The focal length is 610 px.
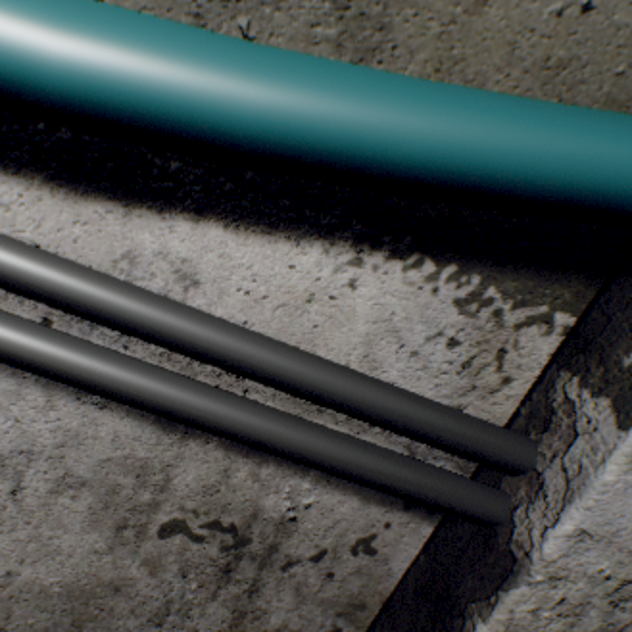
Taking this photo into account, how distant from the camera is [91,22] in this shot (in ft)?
2.04

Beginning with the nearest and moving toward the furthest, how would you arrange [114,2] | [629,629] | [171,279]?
[114,2], [171,279], [629,629]

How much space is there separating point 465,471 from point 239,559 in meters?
0.43

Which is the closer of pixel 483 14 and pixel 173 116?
pixel 173 116

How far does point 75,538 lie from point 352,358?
56 cm

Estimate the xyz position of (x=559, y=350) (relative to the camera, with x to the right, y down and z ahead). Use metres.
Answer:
(0.37, 0.06, 1.03)

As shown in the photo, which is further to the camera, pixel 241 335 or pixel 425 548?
pixel 425 548

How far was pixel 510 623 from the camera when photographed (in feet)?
3.04

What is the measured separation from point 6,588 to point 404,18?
1.07 meters

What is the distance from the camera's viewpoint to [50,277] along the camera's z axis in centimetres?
73

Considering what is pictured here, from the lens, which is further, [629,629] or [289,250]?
[629,629]

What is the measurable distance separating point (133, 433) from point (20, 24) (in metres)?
0.58

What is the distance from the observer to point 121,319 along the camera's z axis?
77cm

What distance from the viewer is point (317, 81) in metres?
0.69

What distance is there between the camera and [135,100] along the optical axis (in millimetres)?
638

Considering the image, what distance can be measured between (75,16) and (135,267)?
1.08 feet

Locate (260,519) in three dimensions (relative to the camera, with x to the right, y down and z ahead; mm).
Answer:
(-100, 357, 1034)

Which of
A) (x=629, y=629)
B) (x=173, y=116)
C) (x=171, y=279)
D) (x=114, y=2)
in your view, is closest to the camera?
(x=173, y=116)

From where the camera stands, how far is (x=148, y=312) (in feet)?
2.55

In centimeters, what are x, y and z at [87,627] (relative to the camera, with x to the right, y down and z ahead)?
(-42, 57, 103)

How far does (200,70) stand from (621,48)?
0.57m

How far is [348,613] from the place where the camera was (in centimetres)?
115

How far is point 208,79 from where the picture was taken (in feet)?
2.12
